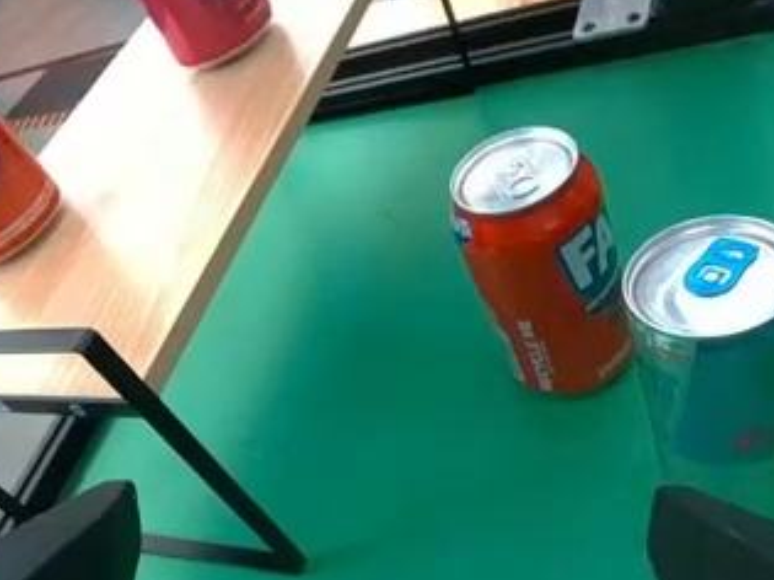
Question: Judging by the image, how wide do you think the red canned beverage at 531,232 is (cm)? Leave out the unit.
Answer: 6.0

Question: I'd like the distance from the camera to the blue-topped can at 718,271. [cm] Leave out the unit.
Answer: 24.5

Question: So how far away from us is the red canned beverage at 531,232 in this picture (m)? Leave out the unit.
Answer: 0.324

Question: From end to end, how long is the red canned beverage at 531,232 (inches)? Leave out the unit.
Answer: 5.1

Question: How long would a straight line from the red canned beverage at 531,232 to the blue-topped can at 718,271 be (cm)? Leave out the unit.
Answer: 9.2

